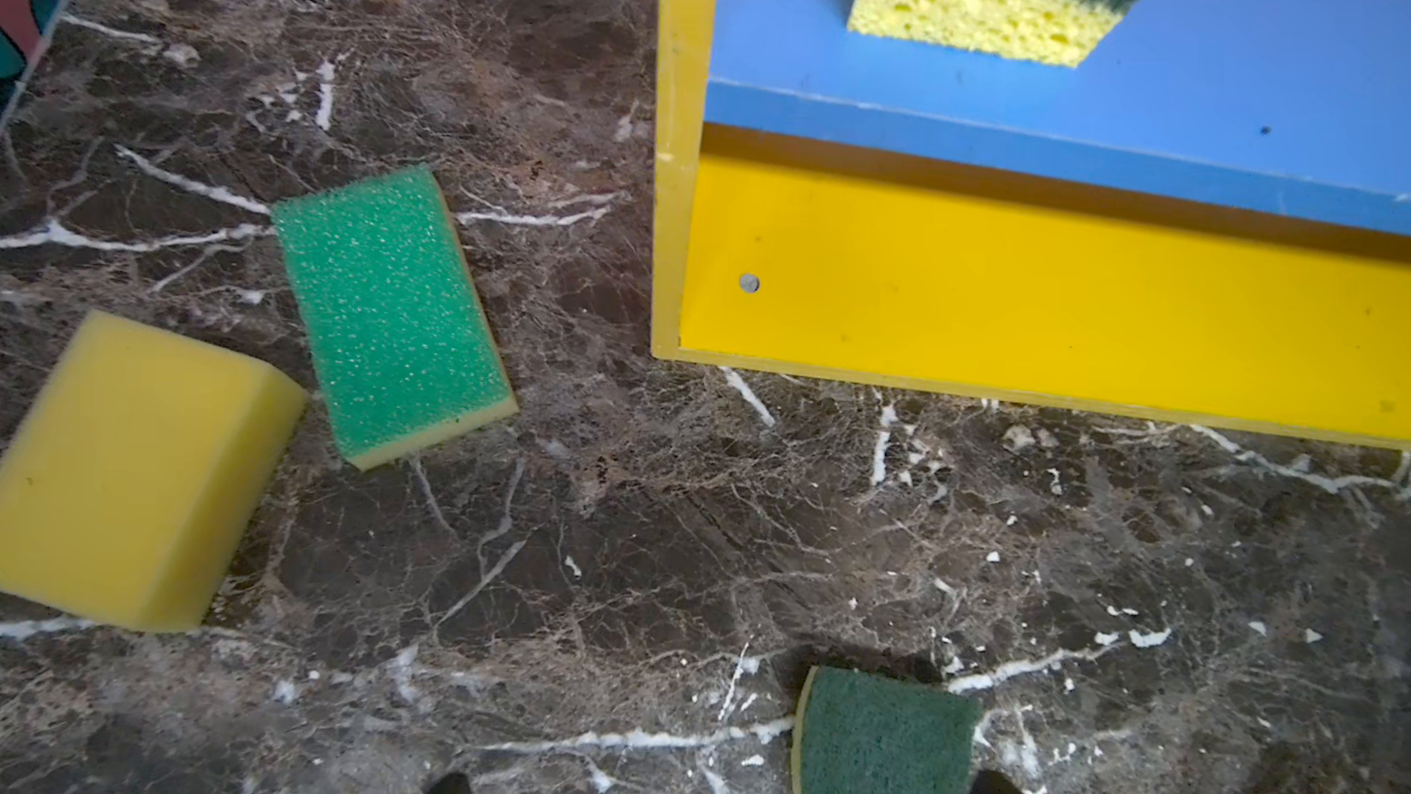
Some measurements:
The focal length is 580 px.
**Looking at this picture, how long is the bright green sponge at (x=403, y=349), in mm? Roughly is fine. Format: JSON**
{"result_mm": 116}

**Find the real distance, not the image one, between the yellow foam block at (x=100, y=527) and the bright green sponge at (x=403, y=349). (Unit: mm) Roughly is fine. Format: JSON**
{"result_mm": 115}

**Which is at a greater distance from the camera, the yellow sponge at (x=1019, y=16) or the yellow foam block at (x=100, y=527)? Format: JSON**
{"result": "yellow foam block"}

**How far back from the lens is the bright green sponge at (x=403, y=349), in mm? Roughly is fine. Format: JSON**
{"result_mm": 242}

